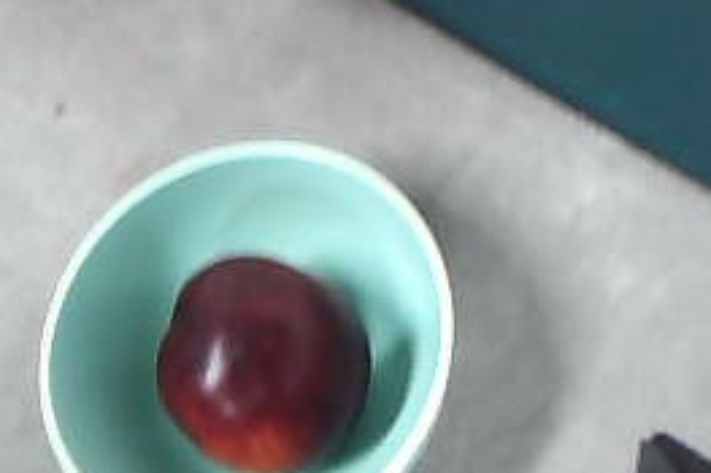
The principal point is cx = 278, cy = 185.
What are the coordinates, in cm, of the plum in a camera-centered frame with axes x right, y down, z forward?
(-0.4, 5.0, 33.5)
